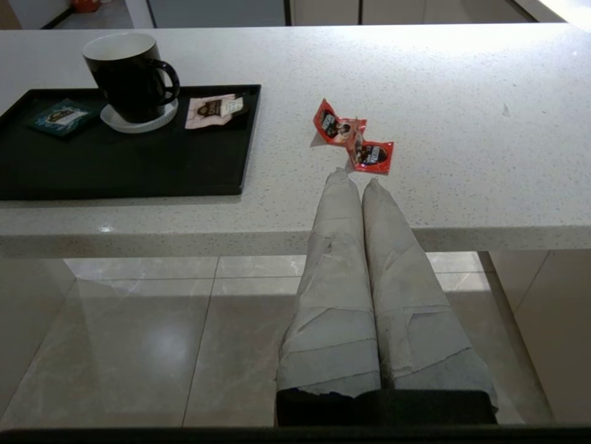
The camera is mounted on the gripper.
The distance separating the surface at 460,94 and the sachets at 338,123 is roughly 21cm.
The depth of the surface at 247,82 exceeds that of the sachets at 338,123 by 12cm.
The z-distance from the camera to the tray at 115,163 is 50cm.
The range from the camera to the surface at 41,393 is 128cm.
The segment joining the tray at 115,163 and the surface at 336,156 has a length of 27cm.
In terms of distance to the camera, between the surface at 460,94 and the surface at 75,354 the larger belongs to the surface at 75,354.
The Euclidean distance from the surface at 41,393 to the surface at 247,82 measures 121cm.
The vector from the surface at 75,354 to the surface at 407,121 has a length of 133cm.
